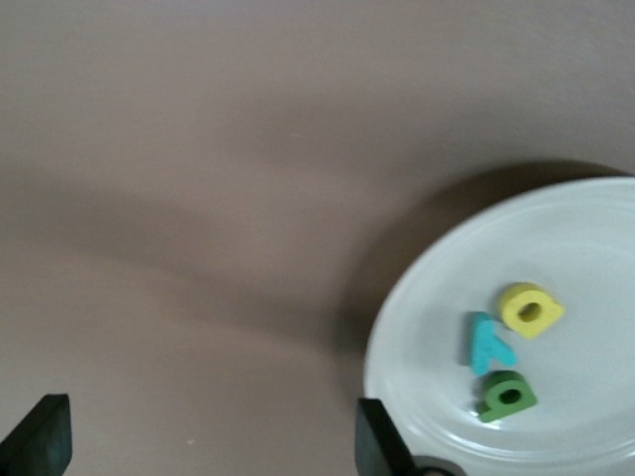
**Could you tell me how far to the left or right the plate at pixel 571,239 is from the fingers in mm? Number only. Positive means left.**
-164

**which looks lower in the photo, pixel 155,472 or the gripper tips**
pixel 155,472

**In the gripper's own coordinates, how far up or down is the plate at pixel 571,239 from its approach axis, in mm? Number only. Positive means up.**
48

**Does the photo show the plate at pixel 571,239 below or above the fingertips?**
above

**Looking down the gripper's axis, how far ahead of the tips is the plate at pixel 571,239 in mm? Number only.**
69

